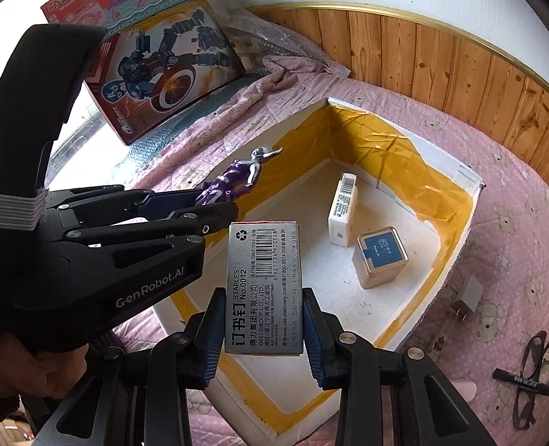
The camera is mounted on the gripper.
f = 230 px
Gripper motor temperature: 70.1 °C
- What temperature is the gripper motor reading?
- The gripper motor is reading 70.1 °C.
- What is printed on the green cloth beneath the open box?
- The cloth is not green; it is pinkish with a mottled pattern.
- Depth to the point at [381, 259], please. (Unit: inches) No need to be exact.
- 9 in
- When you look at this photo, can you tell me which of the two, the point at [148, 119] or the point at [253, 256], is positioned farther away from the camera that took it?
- the point at [148, 119]
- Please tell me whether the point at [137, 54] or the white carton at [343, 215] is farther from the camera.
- the point at [137, 54]
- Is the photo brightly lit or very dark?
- Brightly lit
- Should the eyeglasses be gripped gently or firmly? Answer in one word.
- Gently
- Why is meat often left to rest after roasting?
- So it keeps its juices
